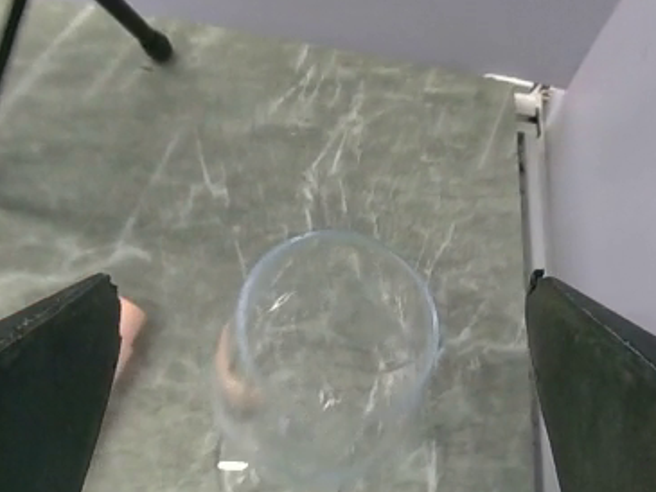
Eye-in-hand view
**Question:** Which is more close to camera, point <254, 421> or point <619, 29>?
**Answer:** point <254, 421>

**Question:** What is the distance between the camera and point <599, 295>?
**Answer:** ~437 mm

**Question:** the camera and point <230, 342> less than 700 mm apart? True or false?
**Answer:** true

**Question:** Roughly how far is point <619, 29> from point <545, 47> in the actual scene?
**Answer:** ~61 mm

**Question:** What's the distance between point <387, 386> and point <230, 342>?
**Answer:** ~94 mm

